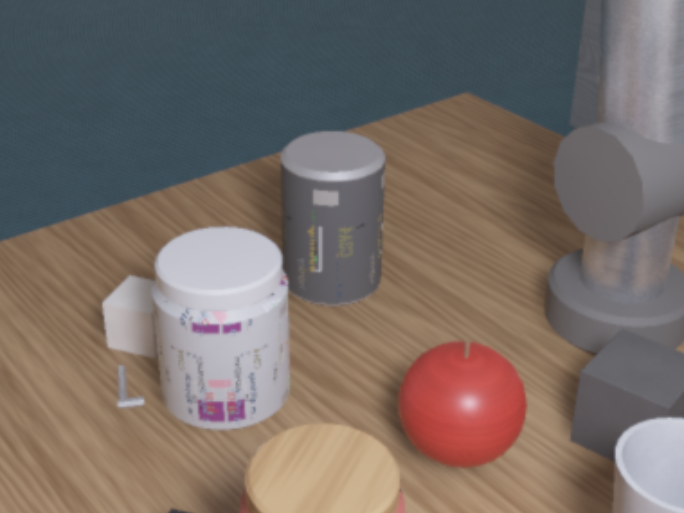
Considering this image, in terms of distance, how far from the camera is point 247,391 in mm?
644

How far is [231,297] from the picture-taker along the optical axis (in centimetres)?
60.9

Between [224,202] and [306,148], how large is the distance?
179mm

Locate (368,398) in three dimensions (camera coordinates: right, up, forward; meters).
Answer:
(0.017, -0.092, 0.690)

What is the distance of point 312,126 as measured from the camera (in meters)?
2.743

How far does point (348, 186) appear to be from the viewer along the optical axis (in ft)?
2.378

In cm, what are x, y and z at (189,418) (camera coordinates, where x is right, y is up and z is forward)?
(-9.4, -10.0, 65.5)

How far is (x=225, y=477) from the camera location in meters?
0.627

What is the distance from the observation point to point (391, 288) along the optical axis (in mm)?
801

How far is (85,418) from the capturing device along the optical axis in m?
0.671

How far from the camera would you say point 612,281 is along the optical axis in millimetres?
720

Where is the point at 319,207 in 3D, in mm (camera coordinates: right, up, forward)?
(-16, 34, 733)

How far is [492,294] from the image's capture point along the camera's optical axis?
31.33 inches
